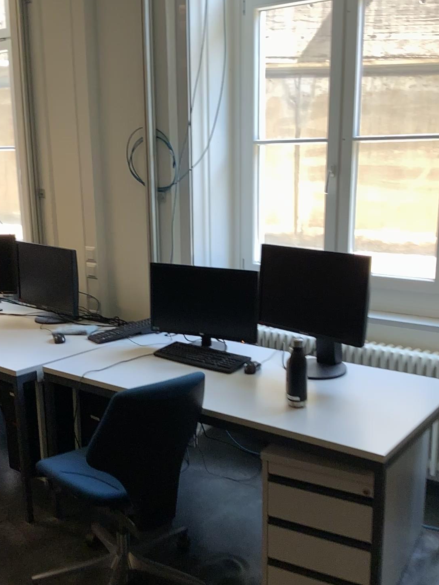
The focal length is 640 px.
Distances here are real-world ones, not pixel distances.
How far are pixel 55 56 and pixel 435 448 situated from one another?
294 centimetres

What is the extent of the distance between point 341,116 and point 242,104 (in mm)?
691

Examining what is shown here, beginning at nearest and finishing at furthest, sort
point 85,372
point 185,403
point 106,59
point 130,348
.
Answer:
point 185,403, point 85,372, point 130,348, point 106,59

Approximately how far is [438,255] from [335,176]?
0.69 m

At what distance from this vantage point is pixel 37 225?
406 centimetres

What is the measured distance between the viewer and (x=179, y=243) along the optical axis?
3.55 m

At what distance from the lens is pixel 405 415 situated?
7.43 feet

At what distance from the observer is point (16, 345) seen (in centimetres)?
316

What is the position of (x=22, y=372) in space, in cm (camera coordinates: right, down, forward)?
(-87, 36, 286)

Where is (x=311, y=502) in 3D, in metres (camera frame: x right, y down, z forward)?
(0.32, 0.72, 2.17)

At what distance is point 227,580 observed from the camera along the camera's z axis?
247 centimetres

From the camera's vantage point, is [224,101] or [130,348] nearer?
[130,348]

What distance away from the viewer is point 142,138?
334cm

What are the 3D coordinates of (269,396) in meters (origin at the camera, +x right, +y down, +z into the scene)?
(0.19, 0.39, 2.40)

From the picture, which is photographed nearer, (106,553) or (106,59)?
(106,553)

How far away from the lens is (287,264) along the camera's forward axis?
2705 millimetres

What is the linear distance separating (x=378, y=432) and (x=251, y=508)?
42.9 inches

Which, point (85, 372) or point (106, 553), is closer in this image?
point (106, 553)

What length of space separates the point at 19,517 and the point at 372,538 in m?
1.67

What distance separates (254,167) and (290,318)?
151 centimetres

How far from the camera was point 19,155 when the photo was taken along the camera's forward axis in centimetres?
404

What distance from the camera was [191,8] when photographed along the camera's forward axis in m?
3.42

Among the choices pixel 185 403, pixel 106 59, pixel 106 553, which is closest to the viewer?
pixel 185 403
